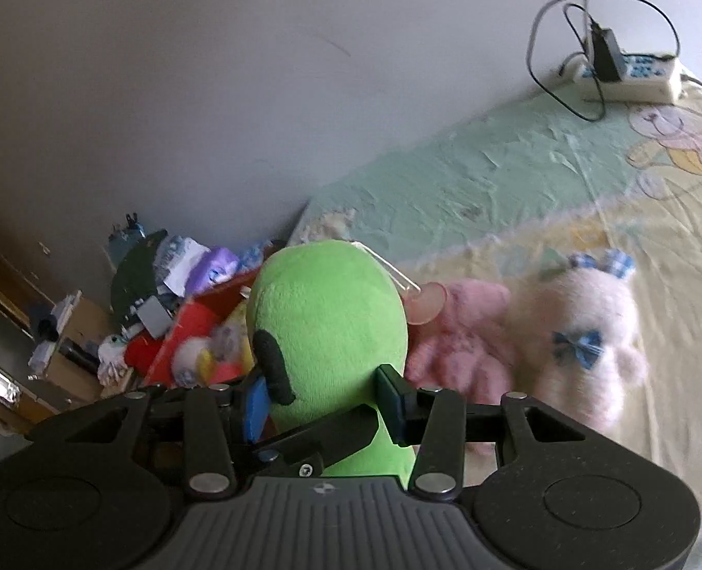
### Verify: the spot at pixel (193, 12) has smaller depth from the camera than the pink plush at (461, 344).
No.

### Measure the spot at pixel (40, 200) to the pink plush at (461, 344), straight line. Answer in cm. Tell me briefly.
~147.2 cm

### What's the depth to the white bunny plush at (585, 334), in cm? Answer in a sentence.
That's 22.2 cm.

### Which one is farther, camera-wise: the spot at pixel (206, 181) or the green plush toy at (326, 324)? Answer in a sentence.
The spot at pixel (206, 181) is farther.

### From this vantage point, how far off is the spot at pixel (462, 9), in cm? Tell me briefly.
Depth: 45.8 cm.

